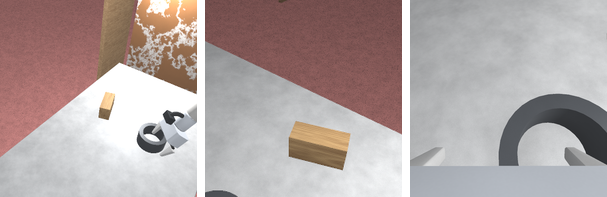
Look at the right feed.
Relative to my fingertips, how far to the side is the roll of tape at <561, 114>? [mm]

It's 56 millimetres right.

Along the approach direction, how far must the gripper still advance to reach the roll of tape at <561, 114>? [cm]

It's 3.0 centimetres.

